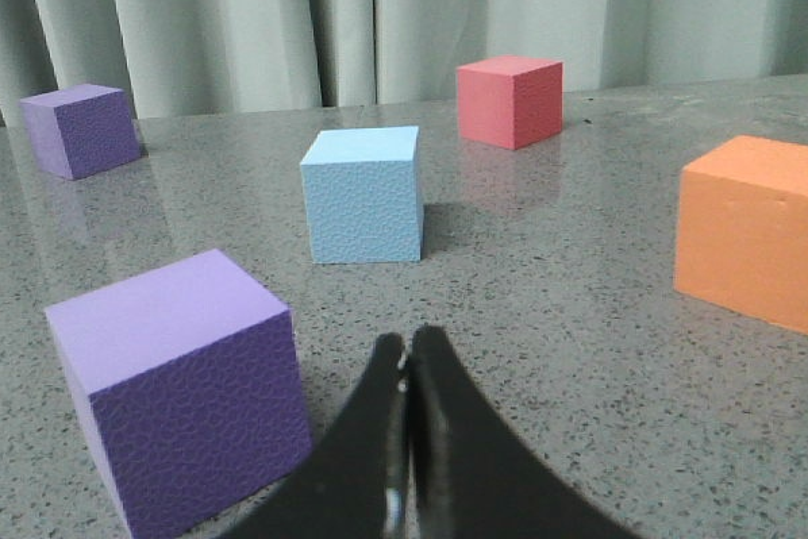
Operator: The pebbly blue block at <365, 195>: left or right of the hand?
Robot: Left.
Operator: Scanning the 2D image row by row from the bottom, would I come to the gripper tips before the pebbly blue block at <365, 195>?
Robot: Yes.
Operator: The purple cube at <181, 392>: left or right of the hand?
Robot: Left.
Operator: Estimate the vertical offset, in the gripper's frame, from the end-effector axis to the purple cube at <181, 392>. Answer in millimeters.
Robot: Down: 51 millimeters.
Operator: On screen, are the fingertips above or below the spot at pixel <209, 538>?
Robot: Above.
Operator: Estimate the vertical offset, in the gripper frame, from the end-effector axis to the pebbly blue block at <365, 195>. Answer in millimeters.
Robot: Down: 51 millimeters.
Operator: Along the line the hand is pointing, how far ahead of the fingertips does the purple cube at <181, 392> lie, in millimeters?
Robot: Around 66 millimeters.
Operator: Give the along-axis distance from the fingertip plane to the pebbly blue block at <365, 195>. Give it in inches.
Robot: Around 9.2 inches.
